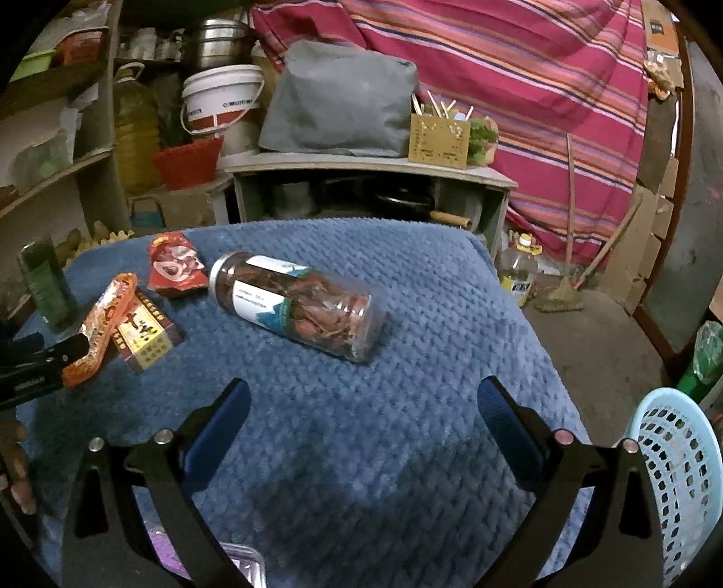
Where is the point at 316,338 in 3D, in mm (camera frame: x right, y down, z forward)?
(-33, 29, 194)

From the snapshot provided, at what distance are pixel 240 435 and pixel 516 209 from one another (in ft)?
4.130

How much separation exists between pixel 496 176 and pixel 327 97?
50.2cm

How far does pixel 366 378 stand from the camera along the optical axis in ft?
0.625

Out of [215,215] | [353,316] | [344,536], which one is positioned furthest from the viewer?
[215,215]

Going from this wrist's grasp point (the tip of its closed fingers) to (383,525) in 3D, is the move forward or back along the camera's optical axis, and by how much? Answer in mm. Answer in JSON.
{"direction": "back", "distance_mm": 20}

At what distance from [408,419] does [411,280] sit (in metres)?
0.153

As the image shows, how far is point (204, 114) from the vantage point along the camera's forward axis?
0.656 m

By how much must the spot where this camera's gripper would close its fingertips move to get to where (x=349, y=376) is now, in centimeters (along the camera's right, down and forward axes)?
(-1.1, 2.0, 6.3)

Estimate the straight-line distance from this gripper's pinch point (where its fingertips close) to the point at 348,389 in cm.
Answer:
6.1

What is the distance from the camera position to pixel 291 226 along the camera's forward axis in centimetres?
37.1

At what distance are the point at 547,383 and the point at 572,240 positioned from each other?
1.303 meters

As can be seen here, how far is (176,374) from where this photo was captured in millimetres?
183

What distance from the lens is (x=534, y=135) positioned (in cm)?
85.4

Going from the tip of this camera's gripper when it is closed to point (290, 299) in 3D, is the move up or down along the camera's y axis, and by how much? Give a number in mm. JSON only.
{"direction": "up", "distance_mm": 35}

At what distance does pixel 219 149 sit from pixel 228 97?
21.8 centimetres

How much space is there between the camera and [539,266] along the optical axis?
1.168m

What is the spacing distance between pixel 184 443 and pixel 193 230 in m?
0.393

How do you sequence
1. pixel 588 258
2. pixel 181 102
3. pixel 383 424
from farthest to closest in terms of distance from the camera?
pixel 588 258
pixel 181 102
pixel 383 424

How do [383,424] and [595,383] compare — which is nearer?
[383,424]

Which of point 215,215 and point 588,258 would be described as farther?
point 588,258

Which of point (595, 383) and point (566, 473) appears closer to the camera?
point (566, 473)

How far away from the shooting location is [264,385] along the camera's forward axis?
0.183 meters

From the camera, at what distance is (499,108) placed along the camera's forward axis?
799 mm

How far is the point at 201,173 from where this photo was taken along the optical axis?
0.632 meters

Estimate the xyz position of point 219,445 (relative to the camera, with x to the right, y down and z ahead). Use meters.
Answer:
(-0.047, 0.049, 0.073)

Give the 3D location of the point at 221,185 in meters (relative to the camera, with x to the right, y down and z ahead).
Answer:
(-0.366, -0.289, 0.616)
